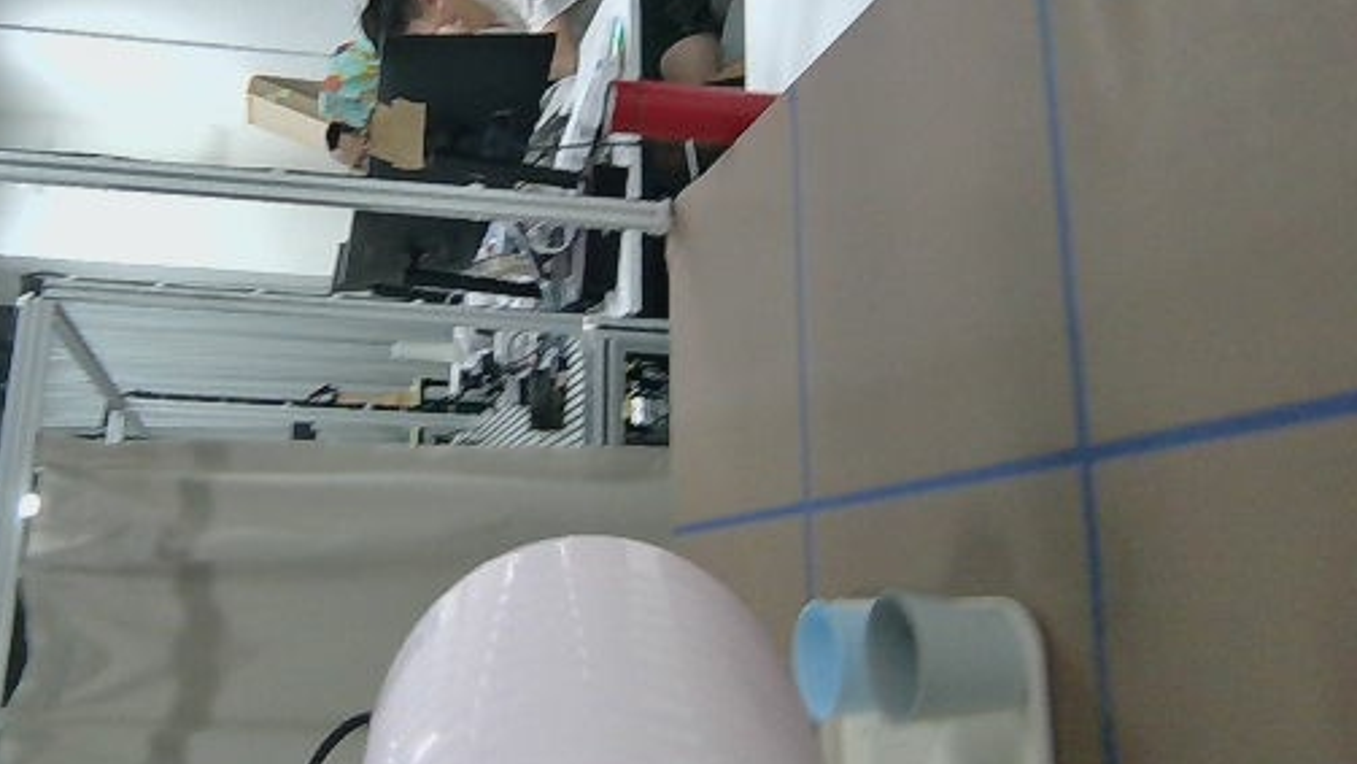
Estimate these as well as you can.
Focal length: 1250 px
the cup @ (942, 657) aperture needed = 0.066 m
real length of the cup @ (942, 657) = 0.092 m
